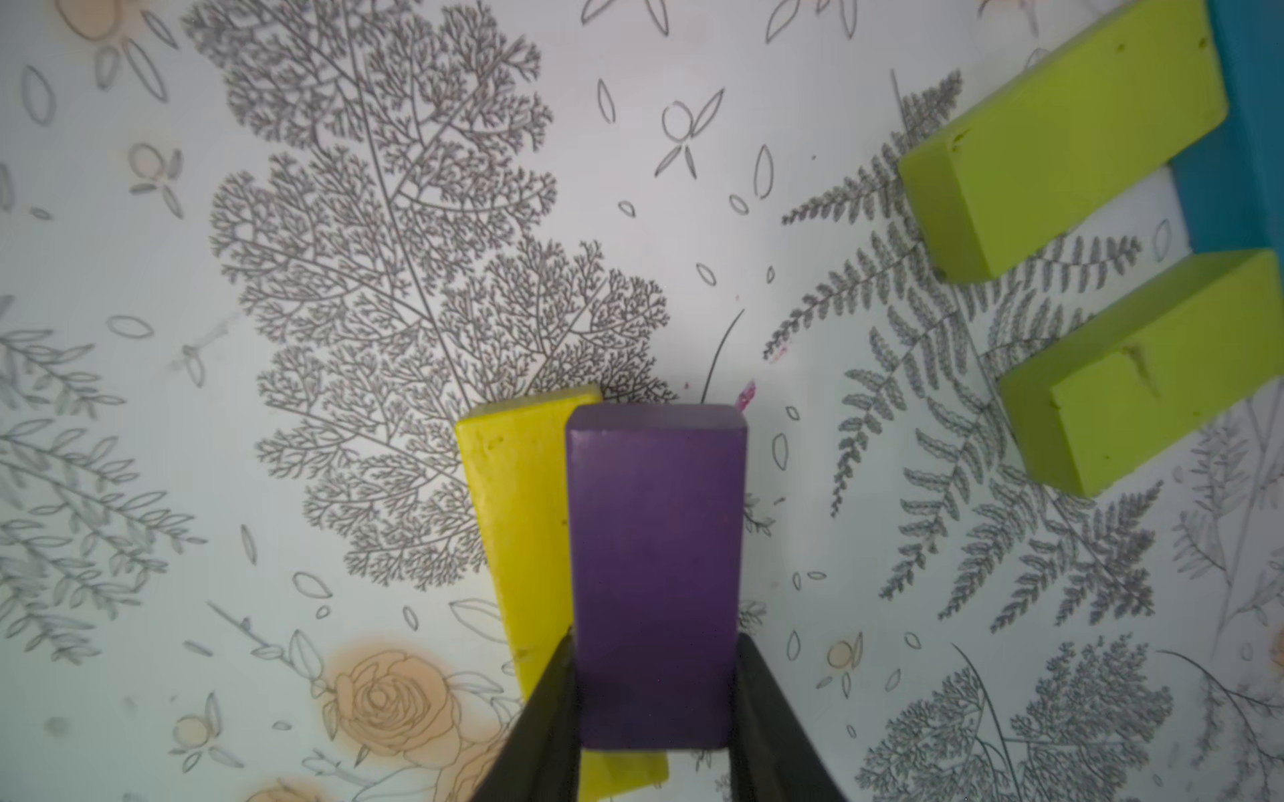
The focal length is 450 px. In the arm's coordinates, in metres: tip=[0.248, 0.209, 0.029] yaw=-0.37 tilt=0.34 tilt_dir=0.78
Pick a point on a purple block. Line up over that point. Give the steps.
Purple block: pixel (657, 576)
Where the gripper would land: (650, 660)
Gap right in the image ~ -0.001 m
Gap up in the image ~ 0.025 m
Image right, in the arm's axes = (cos(yaw), sin(yaw)) = (cos(-0.37), sin(-0.37)) = (0.932, -0.362)
Image up, in the arm's axes = (-sin(yaw), cos(yaw)) = (0.362, 0.932)
Move = gap right * image right + gap up * image up = -0.001 * (0.932, -0.362) + 0.025 * (0.362, 0.932) = (0.008, 0.024) m
Target = tip + move = (0.248, 0.209) + (0.008, 0.024) = (0.256, 0.233) m
Length of the move = sqrt(0.008**2 + 0.024**2) = 0.025 m
Lined up before the move (within 0.02 m)? 0.025 >= 0.02, so no
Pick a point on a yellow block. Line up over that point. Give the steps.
Yellow block: pixel (517, 500)
Where the gripper would land: (650, 660)
Gap right in the image ~ -0.027 m
Gap up in the image ~ 0.034 m
Image right, in the arm's axes = (cos(yaw), sin(yaw)) = (cos(-0.37), sin(-0.37)) = (0.932, -0.362)
Image up, in the arm's axes = (-sin(yaw), cos(yaw)) = (0.362, 0.932)
Move = gap right * image right + gap up * image up = -0.027 * (0.932, -0.362) + 0.034 * (0.362, 0.932) = (-0.013, 0.041) m
Target = tip + move = (0.248, 0.209) + (-0.013, 0.041) = (0.235, 0.250) m
Length of the move = sqrt((-0.013)**2 + 0.041**2) = 0.043 m
Lined up before the move (within 0.02 m)? 0.043 >= 0.02, so no
